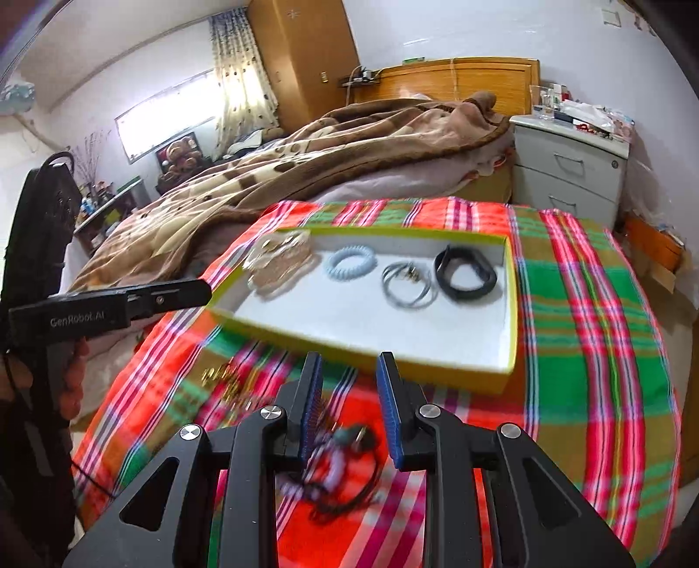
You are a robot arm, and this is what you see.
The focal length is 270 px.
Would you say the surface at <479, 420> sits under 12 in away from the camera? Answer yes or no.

Yes.

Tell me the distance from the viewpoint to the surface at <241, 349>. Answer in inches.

9.4 in.

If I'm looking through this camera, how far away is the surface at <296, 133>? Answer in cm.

124.3 cm.

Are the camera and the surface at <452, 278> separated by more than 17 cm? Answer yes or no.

Yes.

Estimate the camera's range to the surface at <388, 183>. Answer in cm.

58.1 cm.

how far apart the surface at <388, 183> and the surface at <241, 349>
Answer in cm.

49.9 cm.

